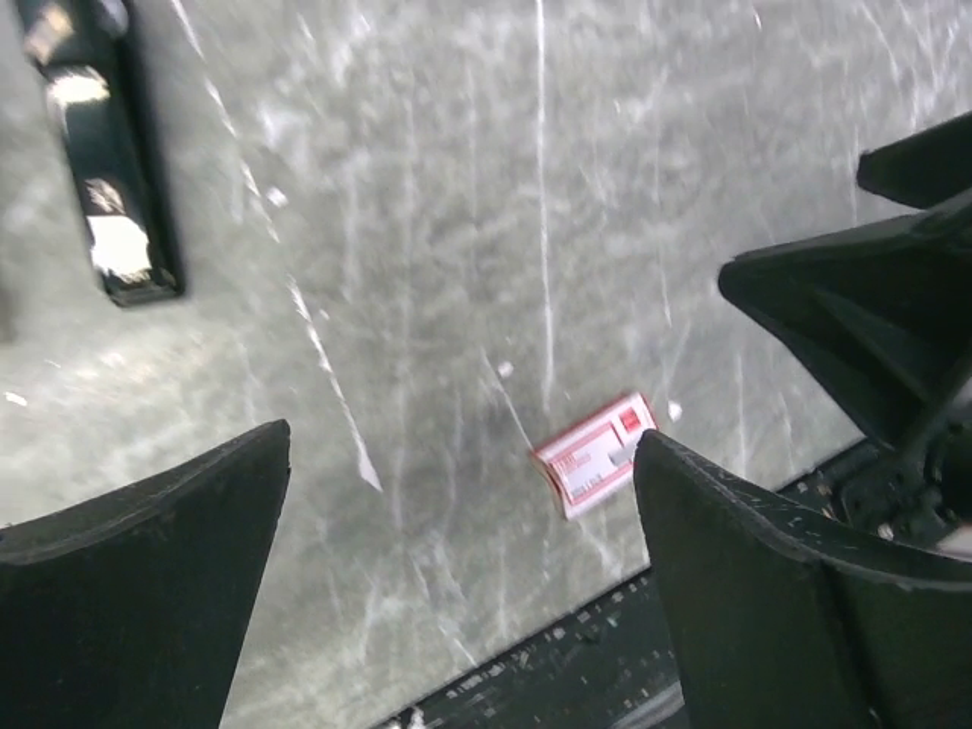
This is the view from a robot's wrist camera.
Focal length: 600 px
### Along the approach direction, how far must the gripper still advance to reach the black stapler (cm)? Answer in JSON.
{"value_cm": 14.4}

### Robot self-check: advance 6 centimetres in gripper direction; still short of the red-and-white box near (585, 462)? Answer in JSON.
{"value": true}

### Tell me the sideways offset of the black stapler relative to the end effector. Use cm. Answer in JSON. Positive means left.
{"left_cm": 14.3}

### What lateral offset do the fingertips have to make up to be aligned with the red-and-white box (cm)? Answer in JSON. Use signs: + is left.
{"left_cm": -5.8}

